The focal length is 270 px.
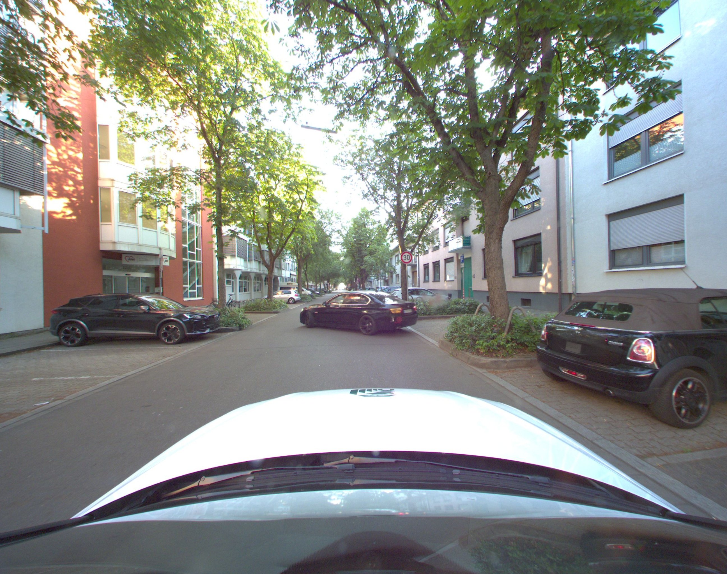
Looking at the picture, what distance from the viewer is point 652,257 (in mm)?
8155

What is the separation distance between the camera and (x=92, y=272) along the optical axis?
12.0m

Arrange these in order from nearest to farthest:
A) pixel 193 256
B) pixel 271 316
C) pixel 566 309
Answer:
pixel 566 309 < pixel 271 316 < pixel 193 256

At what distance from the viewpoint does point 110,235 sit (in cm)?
1249

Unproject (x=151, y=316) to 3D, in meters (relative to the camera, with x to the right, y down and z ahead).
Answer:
(-6.53, 0.92, 8.20)

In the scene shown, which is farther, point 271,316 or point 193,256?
point 193,256

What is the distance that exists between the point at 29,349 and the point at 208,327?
13.8 ft

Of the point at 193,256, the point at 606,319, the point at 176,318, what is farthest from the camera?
the point at 193,256

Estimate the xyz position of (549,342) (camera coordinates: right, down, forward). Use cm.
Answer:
(261, 81, 393)

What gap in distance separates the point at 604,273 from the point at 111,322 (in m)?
16.0

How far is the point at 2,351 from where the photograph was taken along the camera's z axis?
276 inches

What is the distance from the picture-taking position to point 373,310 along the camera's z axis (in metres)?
8.75

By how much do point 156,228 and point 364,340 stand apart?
16.4 meters

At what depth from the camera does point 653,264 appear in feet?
26.4

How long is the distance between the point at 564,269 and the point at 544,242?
1674mm

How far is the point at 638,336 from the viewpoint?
118 inches

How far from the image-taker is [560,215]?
11.2m

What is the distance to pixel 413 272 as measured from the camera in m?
36.0

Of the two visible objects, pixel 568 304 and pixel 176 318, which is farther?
pixel 176 318

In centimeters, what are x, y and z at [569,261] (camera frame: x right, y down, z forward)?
(804, -95, 1087)

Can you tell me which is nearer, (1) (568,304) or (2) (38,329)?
(1) (568,304)

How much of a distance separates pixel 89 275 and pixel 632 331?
17504 mm

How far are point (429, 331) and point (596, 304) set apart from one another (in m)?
5.60
